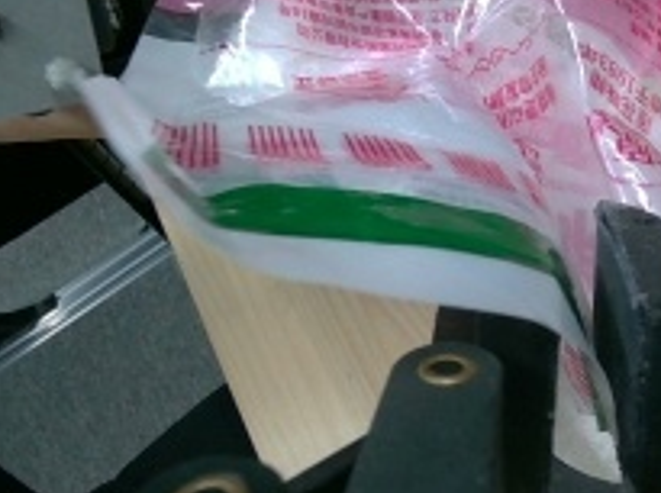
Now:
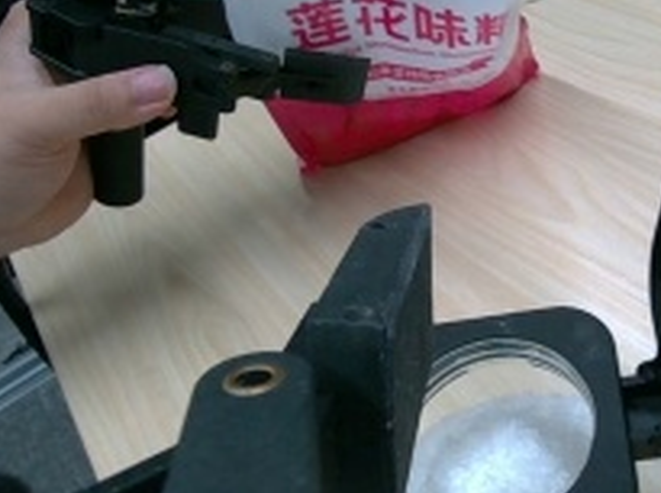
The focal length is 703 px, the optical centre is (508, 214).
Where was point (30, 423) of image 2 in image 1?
[167, 288]
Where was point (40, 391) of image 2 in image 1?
[173, 259]
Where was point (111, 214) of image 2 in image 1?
hidden
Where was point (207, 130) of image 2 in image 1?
hidden
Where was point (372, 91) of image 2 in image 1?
out of view
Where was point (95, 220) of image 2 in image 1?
hidden
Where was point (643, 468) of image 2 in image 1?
out of view
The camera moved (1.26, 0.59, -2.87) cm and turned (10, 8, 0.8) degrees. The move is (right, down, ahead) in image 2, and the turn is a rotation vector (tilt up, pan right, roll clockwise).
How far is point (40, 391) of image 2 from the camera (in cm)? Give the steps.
Match in image 1: (173, 259)
Lens distortion: small
With the camera's turn undone = (173, 259) rotated by (-10, -8, -0.8) degrees = (32, 400)
Shift in y = 400 - 391 = 9 px, too small to triangulate
Estimated depth ≈ 117.1 cm
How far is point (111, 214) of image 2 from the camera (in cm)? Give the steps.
Match in image 1: hidden, so can't triangulate
Estimated depth ≈ 43.5 cm
